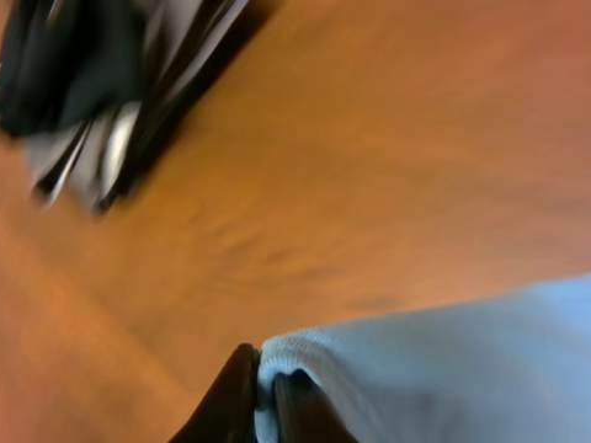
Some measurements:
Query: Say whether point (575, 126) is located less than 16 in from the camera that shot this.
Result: yep
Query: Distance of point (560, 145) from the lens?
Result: 9.4 in
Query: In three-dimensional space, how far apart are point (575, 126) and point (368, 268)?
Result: 5.6 in
